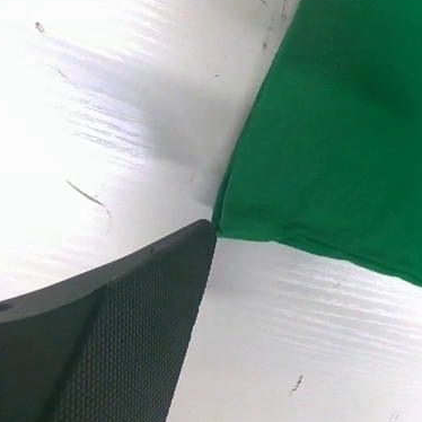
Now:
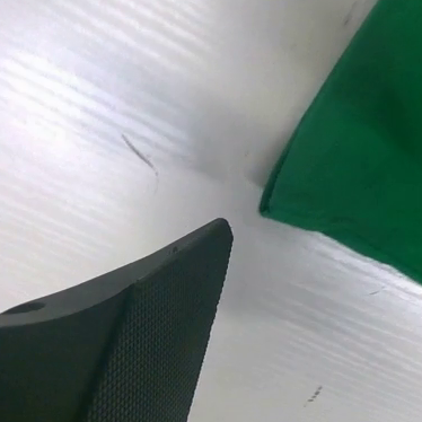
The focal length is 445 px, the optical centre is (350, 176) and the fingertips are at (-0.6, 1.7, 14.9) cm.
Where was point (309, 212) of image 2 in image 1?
[261, 225]
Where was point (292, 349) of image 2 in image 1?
[265, 346]
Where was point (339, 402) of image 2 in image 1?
[318, 385]
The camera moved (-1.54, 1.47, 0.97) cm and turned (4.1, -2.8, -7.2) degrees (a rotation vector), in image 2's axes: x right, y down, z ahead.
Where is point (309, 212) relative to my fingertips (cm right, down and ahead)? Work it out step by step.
Match in image 1: (261, 225)
Lens distortion: small
Without the rotation = (261, 225) rotated by (-4.1, 2.8, 7.2) degrees = (275, 247)
Parallax in y = 247 − 212 = 35 px
Pixels from centre = 247 − 176 = 71 px
Depth = (focal length × move down − pixels from centre × move ahead) / parallax = (445 × 1.47 − 71 × 0.97) / 35 = (654.15 − 68.87) / 35 = 585.28 / 35 = 16.7 cm
Right of the camera = (x − centre x) × depth / focal length = (309 − 350) × 16.7 / 445 = -1.5 cm
Down from the camera = (y − centre y) × depth / focal length = (212 − 176) × 16.7 / 445 = 1.4 cm
Offset = (right, down, depth) − fingertips = (-1.5, 1.4, 16.7) − (-0.6, 1.7, 14.9) = (-0.9, -0.3, 1.8) cm
Between the fingers? maybe
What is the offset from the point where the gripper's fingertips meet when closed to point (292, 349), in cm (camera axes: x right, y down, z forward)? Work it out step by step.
Match in image 1: (265, 346)
Lens distortion: small
Without the rotation = (265, 346) rotated by (-4.1, 2.8, 7.2) degrees = (262, 371)
Parallax in x = 262 − 292 = -30 px
Pixels from centre = 262 − 350 = -88 px
Depth = (focal length × move right − pixels from centre × move ahead) / parallax = (445 × (-1.54) − (-88) × 0.97) / (-30) = (-685.3 − (-85.36)) / (-30) = -599.94 / (-30) = 20.0 cm
Right of the camera = (x − centre x) × depth / focal length = (292 − 350) × 20.0 / 445 = -2.6 cm
Down from the camera = (y − centre y) × depth / focal length = (349 − 176) × 20.0 / 445 = 7.8 cm
Offset = (right, down, depth) − fingertips = (-2.6, 7.8, 20.0) − (-0.6, 1.7, 14.9) = (-2.0, 6.1, 5.1) cm
Between the fingers? no
